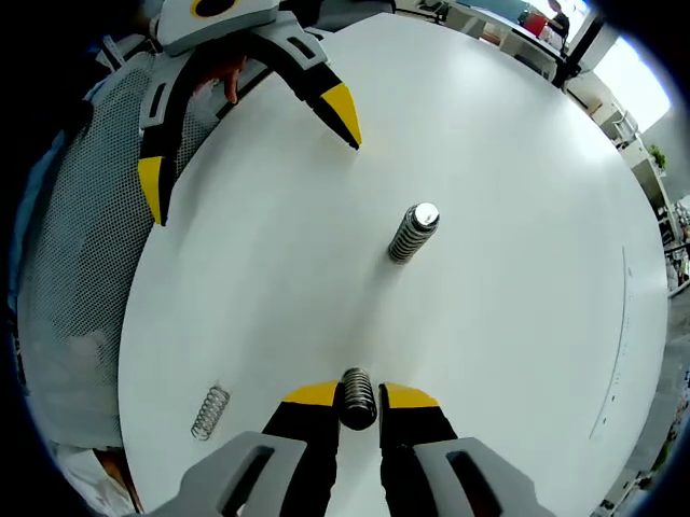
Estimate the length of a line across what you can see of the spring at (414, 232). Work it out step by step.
True size ≈ 1.4 cm
Endpoints: (400, 226), (427, 239)
Size in the image = √((427 - 400)² + (239 - 226)²) = 30 px
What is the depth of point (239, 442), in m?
0.05
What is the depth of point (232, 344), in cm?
13.9
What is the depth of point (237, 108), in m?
0.18
